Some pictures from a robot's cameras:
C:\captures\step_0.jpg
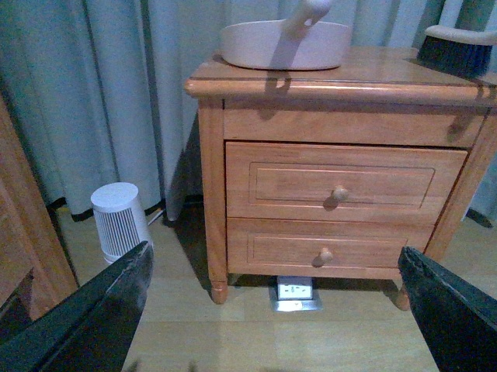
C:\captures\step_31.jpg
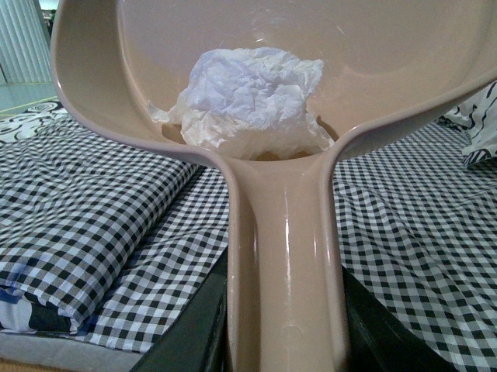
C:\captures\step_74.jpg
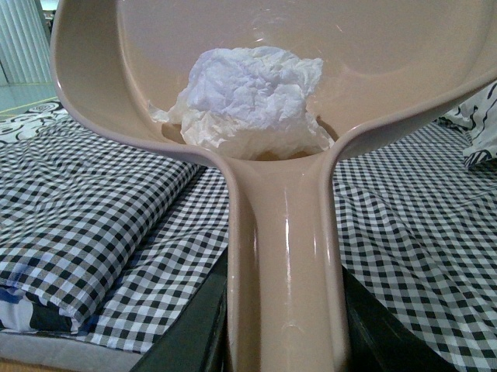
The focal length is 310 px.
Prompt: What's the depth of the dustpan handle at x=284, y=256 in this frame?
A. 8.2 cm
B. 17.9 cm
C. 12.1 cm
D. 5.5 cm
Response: A

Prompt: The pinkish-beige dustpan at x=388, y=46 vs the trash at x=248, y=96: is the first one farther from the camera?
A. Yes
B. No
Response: A

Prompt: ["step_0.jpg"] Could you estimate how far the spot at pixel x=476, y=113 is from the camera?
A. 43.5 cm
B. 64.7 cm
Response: A

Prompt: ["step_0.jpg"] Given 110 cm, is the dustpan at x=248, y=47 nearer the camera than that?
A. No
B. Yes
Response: B

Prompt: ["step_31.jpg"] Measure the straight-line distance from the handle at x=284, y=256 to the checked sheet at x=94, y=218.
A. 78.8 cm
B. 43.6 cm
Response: B

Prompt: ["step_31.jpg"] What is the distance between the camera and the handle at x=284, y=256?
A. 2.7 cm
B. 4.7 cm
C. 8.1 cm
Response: C

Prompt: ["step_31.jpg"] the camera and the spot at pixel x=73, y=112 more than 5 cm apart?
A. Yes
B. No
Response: A

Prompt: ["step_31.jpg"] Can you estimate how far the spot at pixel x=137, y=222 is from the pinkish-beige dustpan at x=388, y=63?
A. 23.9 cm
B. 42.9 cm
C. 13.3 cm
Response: B

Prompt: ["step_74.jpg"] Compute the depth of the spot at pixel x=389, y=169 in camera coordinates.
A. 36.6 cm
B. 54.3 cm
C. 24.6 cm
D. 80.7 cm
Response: D

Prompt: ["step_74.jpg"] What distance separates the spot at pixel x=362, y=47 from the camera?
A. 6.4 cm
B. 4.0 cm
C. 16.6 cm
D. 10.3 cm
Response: C

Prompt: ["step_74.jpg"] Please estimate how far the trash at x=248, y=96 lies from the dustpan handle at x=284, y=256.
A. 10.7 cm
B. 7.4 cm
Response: B

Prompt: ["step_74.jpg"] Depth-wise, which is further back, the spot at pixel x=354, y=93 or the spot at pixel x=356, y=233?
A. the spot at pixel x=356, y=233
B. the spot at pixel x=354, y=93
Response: A

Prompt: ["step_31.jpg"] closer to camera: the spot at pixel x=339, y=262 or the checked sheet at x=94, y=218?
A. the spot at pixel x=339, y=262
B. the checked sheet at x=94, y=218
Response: A

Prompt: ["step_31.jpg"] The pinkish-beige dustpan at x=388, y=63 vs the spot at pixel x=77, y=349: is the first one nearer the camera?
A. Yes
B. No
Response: A

